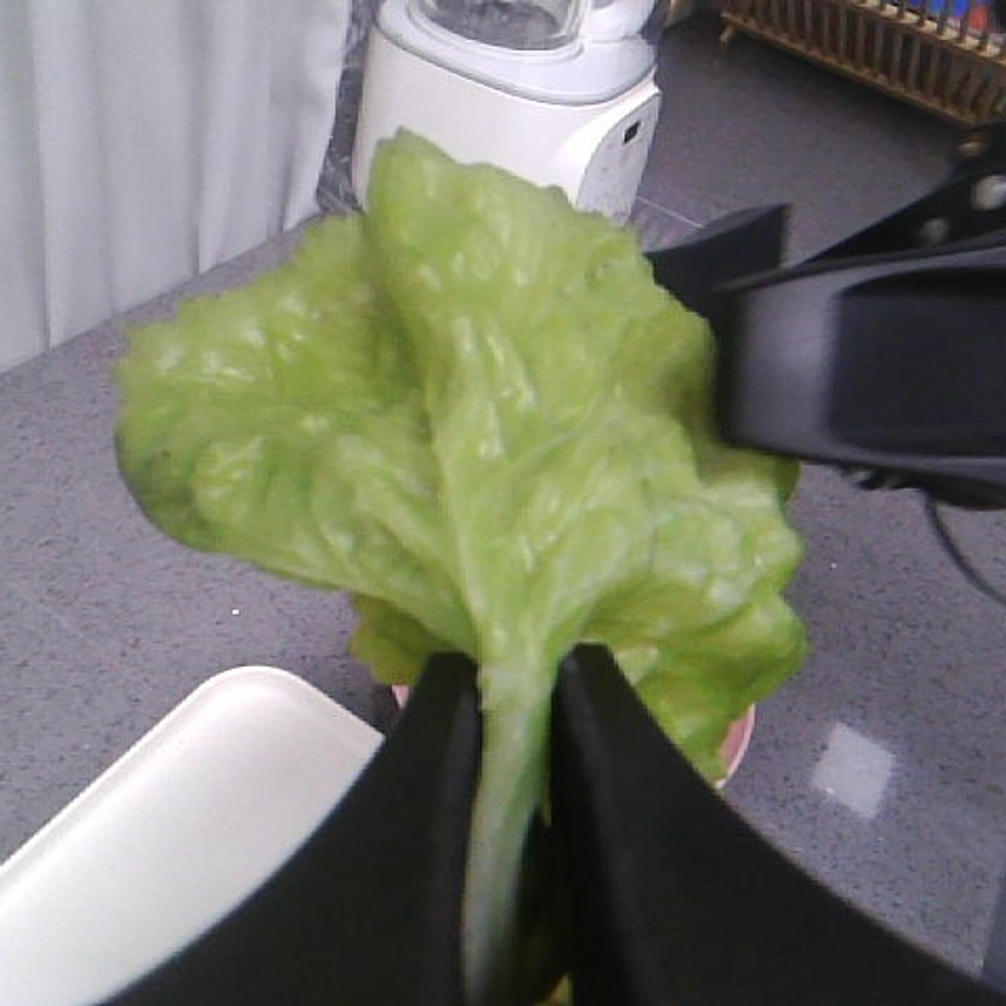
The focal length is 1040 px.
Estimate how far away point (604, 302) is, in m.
0.138
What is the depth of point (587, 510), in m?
0.121
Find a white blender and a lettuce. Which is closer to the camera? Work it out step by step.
White blender: at (537, 89), depth ≈ 72.6 cm
Lettuce: at (443, 420), depth ≈ 12.0 cm
Comparison: 12.0 < 72.6
Answer: lettuce
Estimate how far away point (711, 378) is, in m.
0.146
